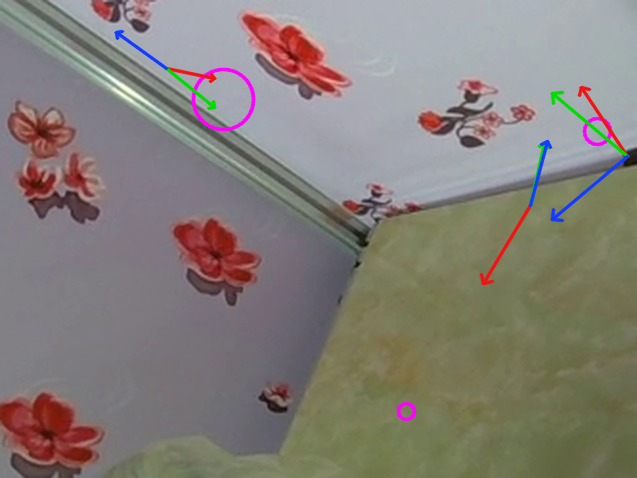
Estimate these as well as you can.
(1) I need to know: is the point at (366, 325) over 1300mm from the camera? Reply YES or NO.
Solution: NO
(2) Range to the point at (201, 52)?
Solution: 762mm
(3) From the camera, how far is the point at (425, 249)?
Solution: 801mm
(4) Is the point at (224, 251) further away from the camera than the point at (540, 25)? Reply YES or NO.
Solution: YES
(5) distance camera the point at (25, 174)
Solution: 780mm
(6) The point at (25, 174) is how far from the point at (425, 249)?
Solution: 433mm
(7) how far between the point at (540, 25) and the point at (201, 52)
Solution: 349mm
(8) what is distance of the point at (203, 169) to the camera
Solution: 890mm
